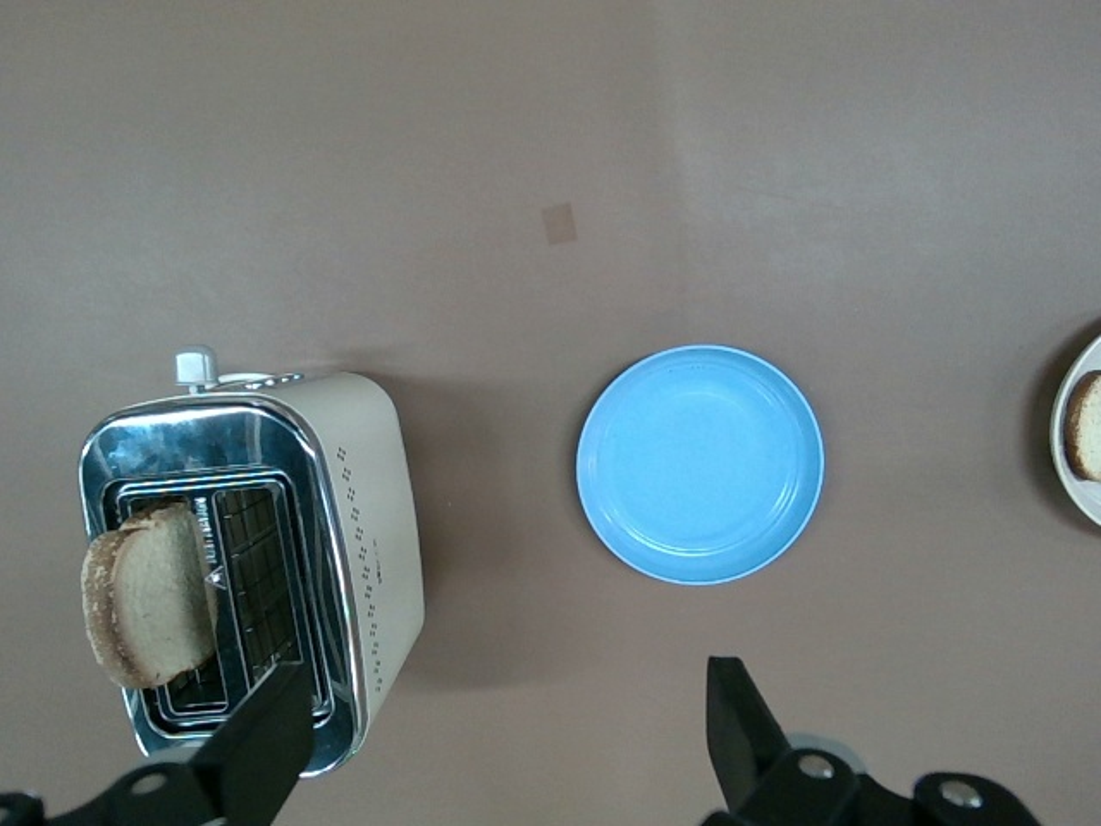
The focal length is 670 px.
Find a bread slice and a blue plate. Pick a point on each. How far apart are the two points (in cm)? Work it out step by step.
Bread slice: at (150, 610), depth ≈ 37.6 cm
Blue plate: at (701, 456), depth ≈ 55.1 cm
Offset across the image ≈ 35.9 cm
Depth offset = 55.1 - 37.6 = 17.5 cm
Total distance = sqrt(offset across the image^2 + depth offset^2) = sqrt(35.9^2 + 17.5^2) = 39.9 cm
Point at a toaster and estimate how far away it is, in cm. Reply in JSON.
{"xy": [288, 465], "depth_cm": 38.4}
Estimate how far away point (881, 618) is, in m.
0.577
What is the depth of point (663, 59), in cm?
51.3
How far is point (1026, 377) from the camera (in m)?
0.541
